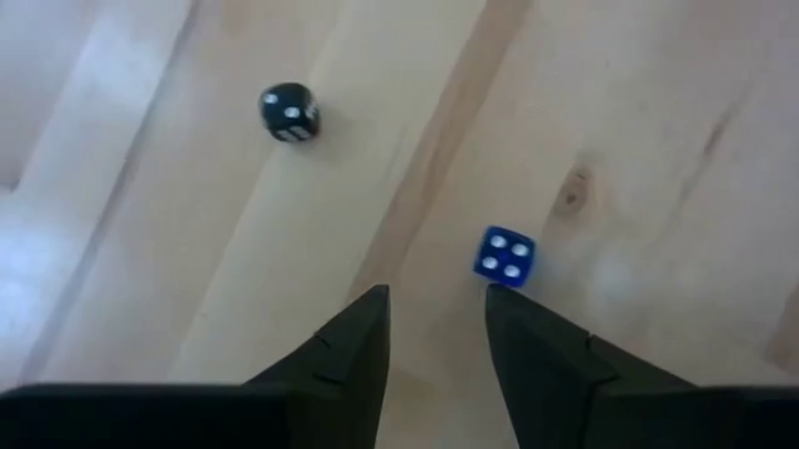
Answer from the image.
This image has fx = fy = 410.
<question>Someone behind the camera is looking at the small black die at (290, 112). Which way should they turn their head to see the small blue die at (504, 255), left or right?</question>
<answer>Right</answer>
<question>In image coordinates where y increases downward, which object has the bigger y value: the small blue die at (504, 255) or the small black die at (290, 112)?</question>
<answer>The small blue die</answer>
